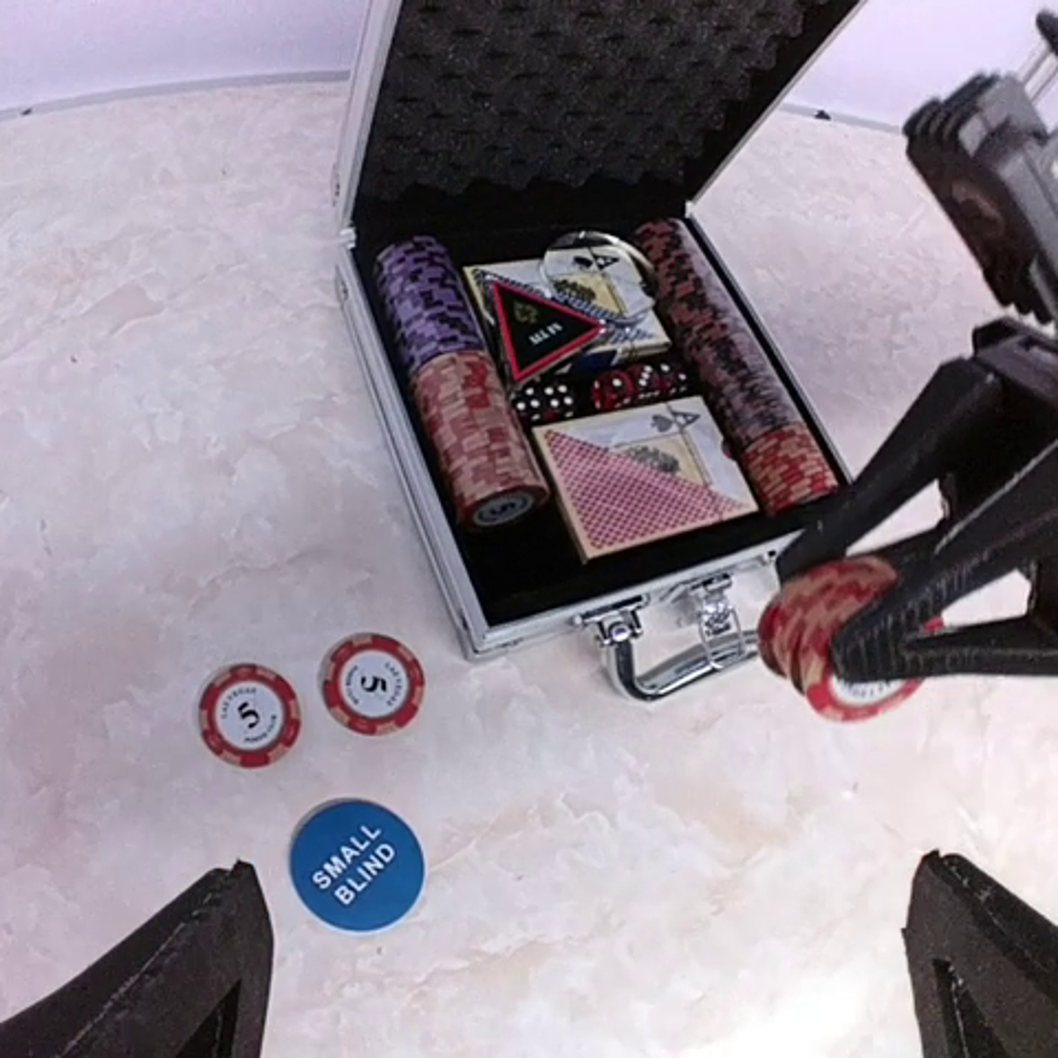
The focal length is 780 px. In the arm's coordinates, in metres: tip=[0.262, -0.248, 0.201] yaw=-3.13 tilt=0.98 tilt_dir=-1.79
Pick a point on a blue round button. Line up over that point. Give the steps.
Blue round button: pixel (355, 858)
Spot straight below the gripper: (417, 909)
Gap right in the picture ≈ -0.023 m
Gap up in the picture ≈ 0.018 m
Picture right, in the arm's axes = (cos(yaw), sin(yaw)) = (cos(-3.13), sin(-3.13)) = (-1.000, -0.012)
Picture up, in the arm's axes = (-sin(yaw), cos(yaw)) = (0.012, -1.000)
Move = gap right × picture right + gap up × picture up = -0.023 × (-1.000, -0.012) + 0.018 × (0.012, -1.000) = (0.023, -0.018) m
New position = tip + move = (0.262, -0.248) + (0.023, -0.018) = (0.285, -0.266) m
Distance to move = √(0.023² + (-0.018)²) = 0.029 m
Already lined up (within 0.02 m)? 0.029 ≥ 0.02, so no
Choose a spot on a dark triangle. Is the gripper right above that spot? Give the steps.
Dark triangle: pixel (541, 331)
Spot straight below the gripper: (417, 909)
Gap right in the picture ≈ 0.036 m
Gap up in the picture ≈ 0.244 m
Picture right, in the arm's axes = (cos(yaw), sin(yaw)) = (cos(-3.13), sin(-3.13)) = (-1.000, -0.012)
Picture up, in the arm's axes = (-sin(yaw), cos(yaw)) = (0.012, -1.000)
Move = gap right × picture right + gap up × picture up = 0.036 × (-1.000, -0.012) + 0.244 × (0.012, -1.000) = (-0.033, -0.244) m
New position = tip + move = (0.262, -0.248) + (-0.033, -0.244) = (0.229, -0.492) m
Distance to move = √((-0.033)² + (-0.244)²) = 0.246 m
Lined up (within 0.02 m)? 0.246 ≥ 0.02, so no
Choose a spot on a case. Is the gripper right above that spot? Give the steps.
Case: pixel (512, 126)
Spot straight below the gripper: (417, 909)
Gap right in the picture ≈ 0.006 m
Gap up in the picture ≈ 0.318 m
Picture right, in the arm's axes = (cos(yaw), sin(yaw)) = (cos(-3.13), sin(-3.13)) = (-1.000, -0.012)
Picture up, in the arm's axes = (-sin(yaw), cos(yaw)) = (0.012, -1.000)
Move = gap right × picture right + gap up × picture up = 0.006 × (-1.000, -0.012) + 0.318 × (0.012, -1.000) = (-0.002, -0.318) m
New position = tip + move = (0.262, -0.248) + (-0.002, -0.318) = (0.260, -0.566) m
Distance to move = √((-0.002)² + (-0.318)²) = 0.318 m
Lined up (within 0.02 m)? 0.318 ≥ 0.02, so no
